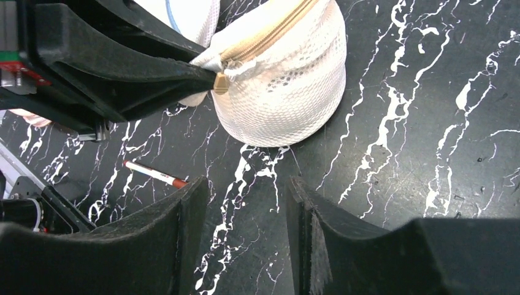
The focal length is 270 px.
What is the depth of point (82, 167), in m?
0.436
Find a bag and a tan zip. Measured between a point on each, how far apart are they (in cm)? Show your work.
Bag: at (276, 58), depth ≈ 16.5 cm
Tan zip: at (251, 47), depth ≈ 15.6 cm
Offset in the image plane ≈ 1.6 cm
Depth offset = 16.5 - 15.6 = 0.9 cm
Distance = sqrt(offset in the image plane^2 + depth offset^2) = sqrt(1.6^2 + 0.9^2) = 1.8 cm
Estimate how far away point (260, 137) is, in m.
0.254
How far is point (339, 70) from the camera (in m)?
0.223
